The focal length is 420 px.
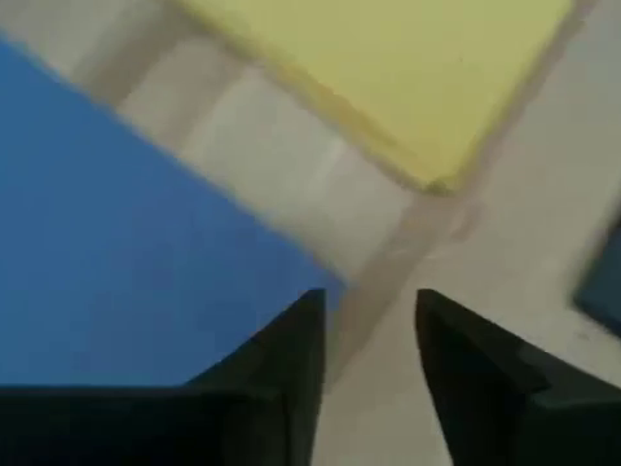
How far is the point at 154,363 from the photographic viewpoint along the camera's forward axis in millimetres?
138

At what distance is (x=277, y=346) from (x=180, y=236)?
8.3 cm

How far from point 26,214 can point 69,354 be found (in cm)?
4.8

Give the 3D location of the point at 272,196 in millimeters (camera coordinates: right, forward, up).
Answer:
(-13, 150, 13)

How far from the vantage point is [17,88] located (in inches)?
5.59

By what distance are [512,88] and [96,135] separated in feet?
0.514

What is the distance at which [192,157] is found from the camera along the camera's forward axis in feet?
0.486

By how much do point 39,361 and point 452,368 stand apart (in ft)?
0.418

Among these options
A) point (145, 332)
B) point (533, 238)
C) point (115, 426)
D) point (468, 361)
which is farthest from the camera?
point (533, 238)

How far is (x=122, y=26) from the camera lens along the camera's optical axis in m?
0.149

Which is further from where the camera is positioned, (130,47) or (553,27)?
(553,27)

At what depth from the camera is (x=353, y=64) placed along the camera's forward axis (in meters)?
0.157

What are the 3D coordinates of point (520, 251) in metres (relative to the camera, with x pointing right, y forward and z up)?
(0.081, 0.159, -0.007)

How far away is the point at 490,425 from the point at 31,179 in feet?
0.491

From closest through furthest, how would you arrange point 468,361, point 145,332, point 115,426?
point 115,426
point 468,361
point 145,332

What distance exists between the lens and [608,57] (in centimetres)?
17.1

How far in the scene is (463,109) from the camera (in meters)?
0.160

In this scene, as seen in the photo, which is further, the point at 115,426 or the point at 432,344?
the point at 432,344

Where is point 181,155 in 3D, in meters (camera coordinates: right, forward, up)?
(-0.045, 0.148, 0.027)

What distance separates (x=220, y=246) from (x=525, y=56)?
14.2cm

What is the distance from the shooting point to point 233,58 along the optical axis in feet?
0.498

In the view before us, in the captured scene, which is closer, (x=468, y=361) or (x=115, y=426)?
(x=115, y=426)

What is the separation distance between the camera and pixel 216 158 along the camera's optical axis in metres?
0.149
